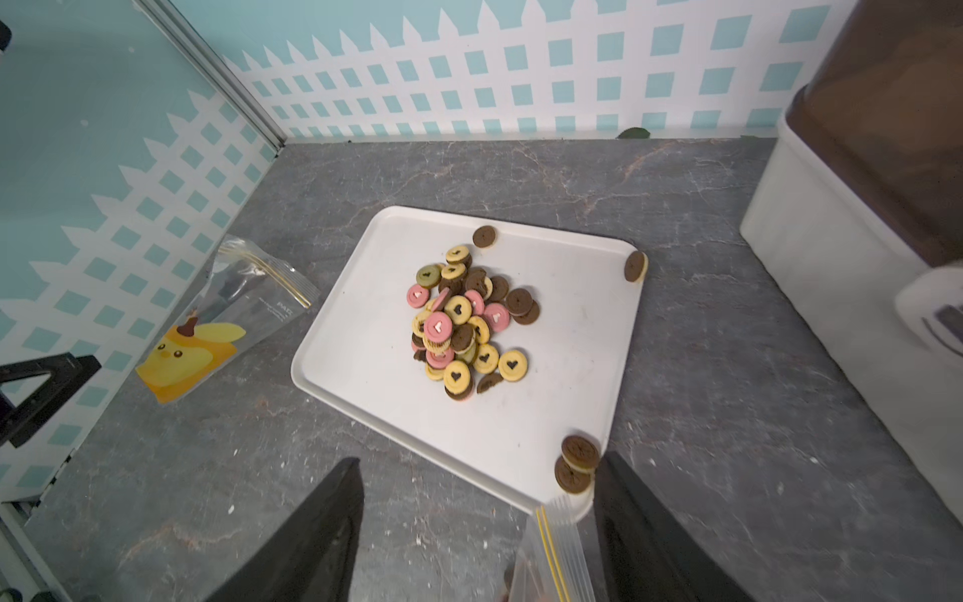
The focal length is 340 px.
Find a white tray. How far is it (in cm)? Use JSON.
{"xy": [493, 437], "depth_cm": 33.4}
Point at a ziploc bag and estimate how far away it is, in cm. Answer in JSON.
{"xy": [256, 293], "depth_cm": 53.4}
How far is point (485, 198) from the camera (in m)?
0.487
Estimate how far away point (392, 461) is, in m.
0.356
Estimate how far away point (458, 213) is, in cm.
49.1
